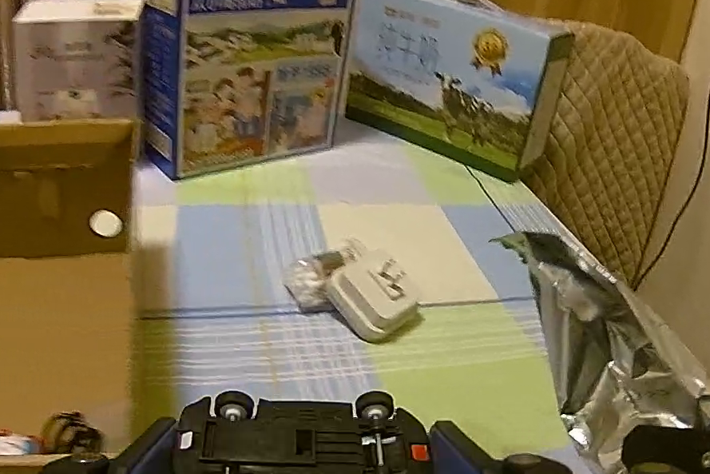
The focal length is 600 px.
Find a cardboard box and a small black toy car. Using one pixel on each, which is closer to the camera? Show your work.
Cardboard box: pixel (19, 197), depth ≈ 45.7 cm
Small black toy car: pixel (316, 456), depth ≈ 12.5 cm
Comparison: 12.5 < 45.7
Answer: small black toy car
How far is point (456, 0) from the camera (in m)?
0.72
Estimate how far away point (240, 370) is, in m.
0.42
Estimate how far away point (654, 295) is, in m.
1.06
